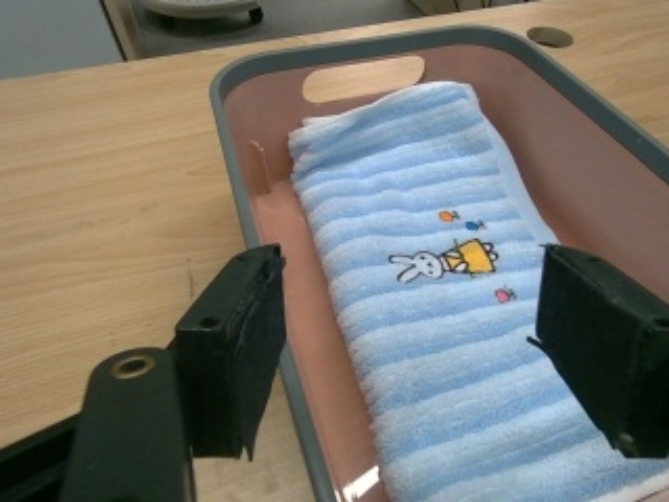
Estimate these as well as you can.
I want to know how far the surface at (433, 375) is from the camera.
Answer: 19.9 cm.
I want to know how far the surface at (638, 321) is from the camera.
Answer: 6.8 cm.
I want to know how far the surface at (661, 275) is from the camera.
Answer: 21.1 cm.
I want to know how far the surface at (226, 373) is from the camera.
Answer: 7.1 cm.
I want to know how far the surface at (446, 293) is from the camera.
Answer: 22.9 cm.
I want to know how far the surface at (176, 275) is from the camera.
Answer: 27.3 cm.
